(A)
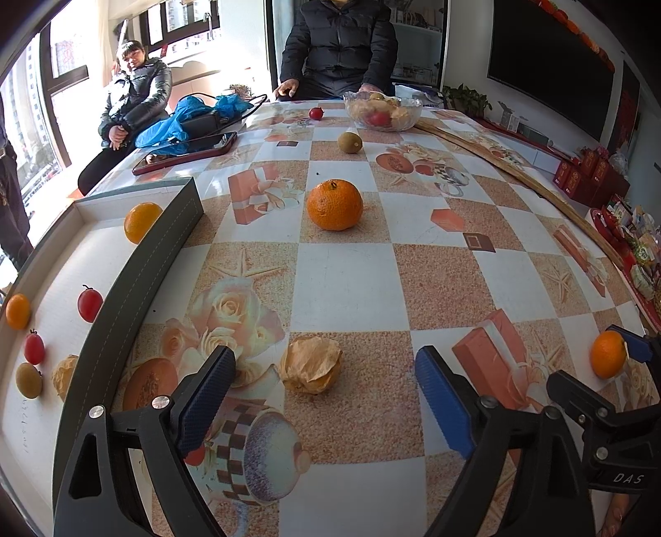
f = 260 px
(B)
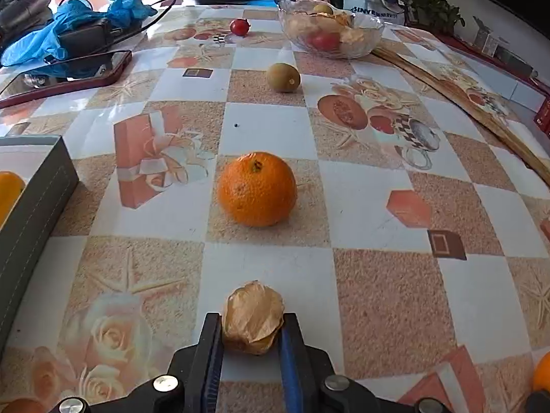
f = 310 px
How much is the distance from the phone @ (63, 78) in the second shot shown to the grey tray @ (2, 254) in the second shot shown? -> Approximately 23.7 centimetres.
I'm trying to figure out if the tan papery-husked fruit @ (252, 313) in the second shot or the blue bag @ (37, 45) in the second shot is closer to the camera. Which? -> The closer one is the tan papery-husked fruit.
